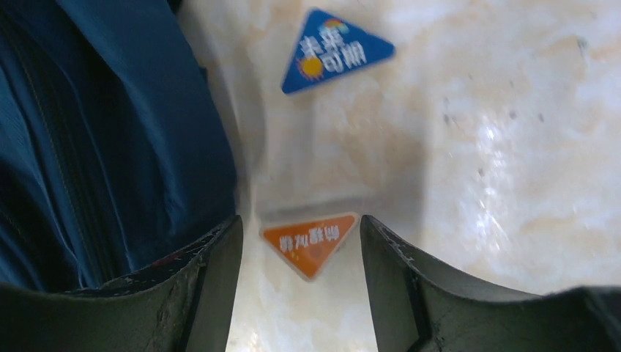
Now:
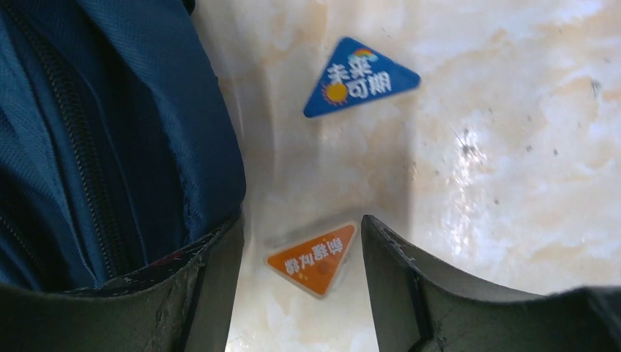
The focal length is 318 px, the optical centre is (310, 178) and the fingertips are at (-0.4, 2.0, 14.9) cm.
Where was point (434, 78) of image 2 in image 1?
[411, 46]
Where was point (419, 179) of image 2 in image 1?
[401, 152]
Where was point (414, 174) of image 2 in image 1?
[395, 148]
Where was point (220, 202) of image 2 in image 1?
[202, 190]
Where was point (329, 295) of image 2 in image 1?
[320, 278]
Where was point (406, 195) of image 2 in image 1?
[389, 169]
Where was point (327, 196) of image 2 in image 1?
[312, 173]
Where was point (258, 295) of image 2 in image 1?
[249, 271]
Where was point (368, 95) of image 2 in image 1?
[344, 68]
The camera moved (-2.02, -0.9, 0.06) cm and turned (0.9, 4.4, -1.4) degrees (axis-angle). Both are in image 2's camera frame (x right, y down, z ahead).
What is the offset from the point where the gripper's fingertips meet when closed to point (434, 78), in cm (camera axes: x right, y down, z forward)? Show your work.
Match in image 1: (411, 46)
Lens distortion: small
Corrected for the turn = (411, 46) rotated by (-0.9, -4.4, 1.4) degrees = (387, 57)
Disparity in x = 387 - 434 = -47 px
Pixels from centre = 387 - 310 = 77 px
Depth = (focal length · move right - pixels from centre · move ahead) / disparity = (318 · (-2.02) - 77 · 0.06) / (-47) = (-642.36 - 4.62) / (-47) = -646.98 / (-47) = 13.8 cm
Right of the camera = (x - centre x) · depth / focal length = (434 - 310) · 13.8 / 318 = 5.4 cm
Down from the camera = (y - centre y) · depth / focal length = (78 - 178) · 13.8 / 318 = -4.3 cm
From the fingertips = (right, down, depth) - fingertips = (5.4, -4.3, 13.8) - (-0.4, 2.0, 14.9) = (5.8, -6.3, -1.1) cm
Between the fingers? no
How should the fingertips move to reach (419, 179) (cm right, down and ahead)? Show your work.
Match in image 1: (401, 152)
Lens distortion: small
Corrected for the turn = (401, 152) rotated by (-0.9, -4.4, 1.4) degrees = (376, 159)
Disparity in x = 376 - 419 = -43 px
Pixels from centre = 376 - 310 = 66 px
Depth = (focal length · move right - pixels from centre · move ahead) / disparity = (318 · (-2.02) - 66 · 0.06) / (-43) = (-642.36 - 3.96) / (-43) = -646.32 / (-43) = 15.0 cm
Right of the camera = (x - centre x) · depth / focal length = (419 - 310) · 15.0 / 318 = 5.1 cm
Down from the camera = (y - centre y) · depth / focal length = (179 - 178) · 15.0 / 318 = 0.0 cm
From the fingertips = (right, down, depth) - fingertips = (5.1, 0.0, 15.0) - (-0.4, 2.0, 14.9) = (5.5, -2.0, 0.1) cm
Between the fingers? no
